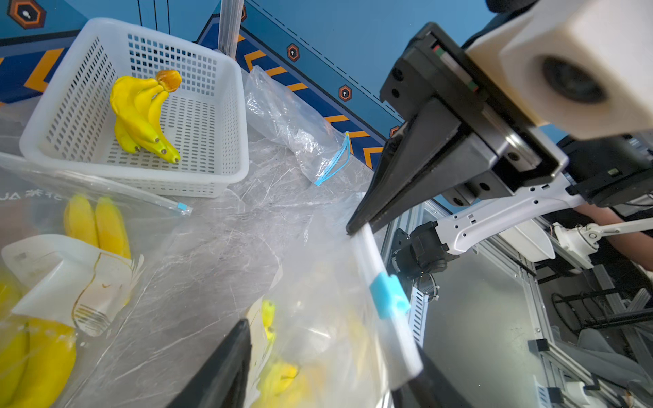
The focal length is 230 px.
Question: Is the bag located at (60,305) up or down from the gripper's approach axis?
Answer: down

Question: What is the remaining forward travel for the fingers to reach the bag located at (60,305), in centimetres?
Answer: 7.9

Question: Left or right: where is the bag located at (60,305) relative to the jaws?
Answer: left

